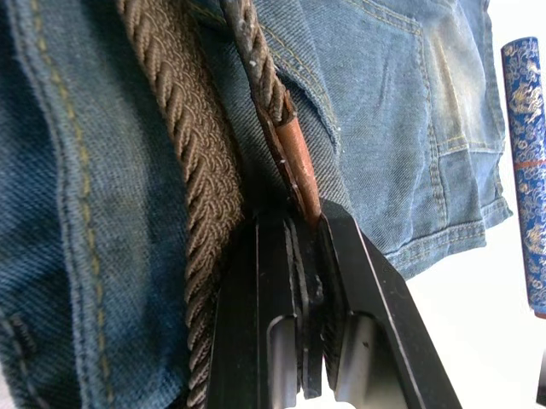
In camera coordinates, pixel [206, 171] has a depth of 74 millimetres.
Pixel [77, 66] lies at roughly 66 millimetres from the camera.
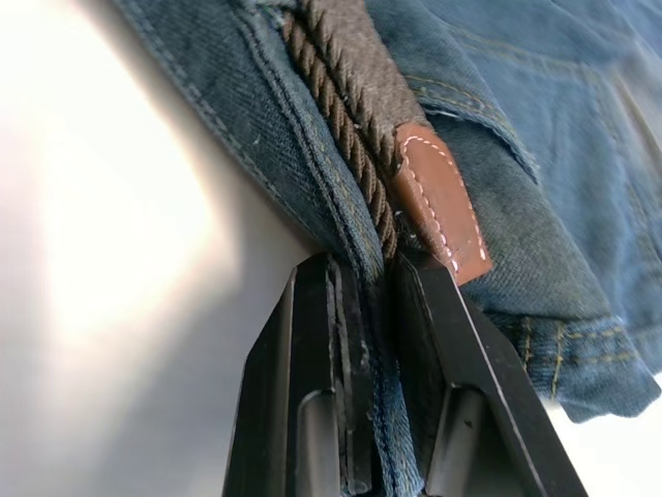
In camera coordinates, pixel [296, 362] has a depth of 61 millimetres.
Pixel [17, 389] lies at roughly 68 millimetres from the camera.
